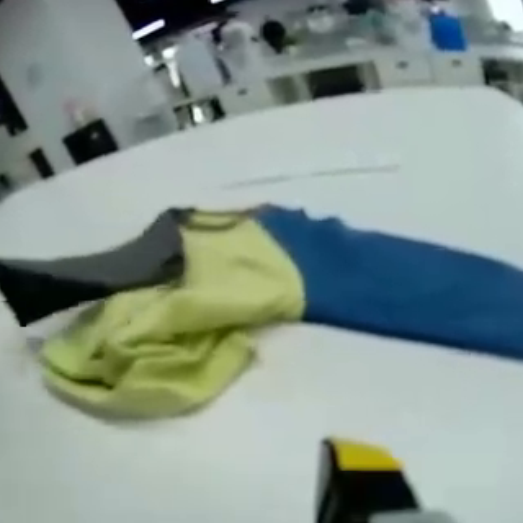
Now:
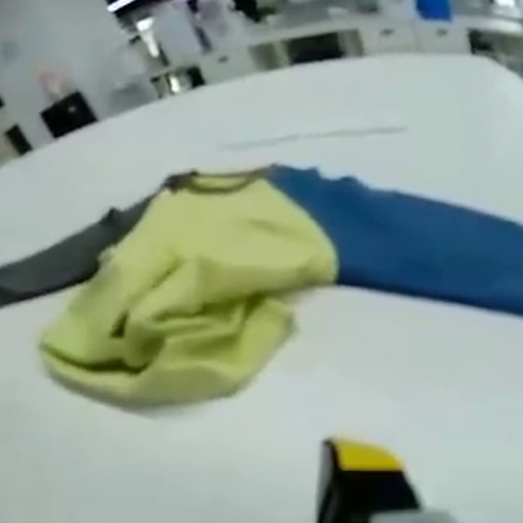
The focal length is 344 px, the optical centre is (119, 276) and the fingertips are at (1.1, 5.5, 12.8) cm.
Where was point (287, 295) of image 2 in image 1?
[254, 329]
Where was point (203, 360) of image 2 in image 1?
[168, 382]
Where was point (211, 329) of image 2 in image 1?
[176, 356]
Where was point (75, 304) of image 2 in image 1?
[69, 327]
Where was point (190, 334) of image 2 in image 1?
[155, 359]
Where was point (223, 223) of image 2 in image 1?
[207, 259]
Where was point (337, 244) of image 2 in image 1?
[307, 283]
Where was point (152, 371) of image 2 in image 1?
[120, 389]
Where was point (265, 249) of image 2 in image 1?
[240, 285]
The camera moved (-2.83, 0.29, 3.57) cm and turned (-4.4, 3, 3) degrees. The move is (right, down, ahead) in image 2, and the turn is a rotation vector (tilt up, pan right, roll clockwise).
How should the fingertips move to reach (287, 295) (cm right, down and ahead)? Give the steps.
Same point in image 1: (254, 329)
Lens distortion: too large to triangulate
Estimated depth ≈ 24.5 cm
Right of the camera ≈ 13.0 cm
Down from the camera ≈ 1.5 cm
Offset = (right, down, depth) - fingertips = (13.0, 1.5, 24.5) - (1.1, 5.5, 12.8) = (11.9, -4.0, 11.7) cm
Between the fingers? no
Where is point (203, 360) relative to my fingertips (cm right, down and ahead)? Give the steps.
Same point in image 1: (168, 382)
Lens distortion: small
Corrected for the turn = (168, 382) rotated by (4.4, -3, -3) degrees = (154, 351)
Shift in x = 154 - 203 = -49 px
Pixels from centre = 154 - 119 = 35 px
Depth = (focal length * move right - pixels from centre * move ahead) / shift = (344 * (-2.83) - 35 * 3.57) / (-49) = (-973.52 - 124.95) / (-49) = -1098.47 / (-49) = 22.4 cm
Right of the camera ≈ 5.7 cm
Down from the camera ≈ 5.7 cm
Offset = (right, down, depth) - fingertips = (5.7, 5.7, 22.4) - (1.1, 5.5, 12.8) = (4.6, 0.2, 9.6) cm
Between the fingers? no
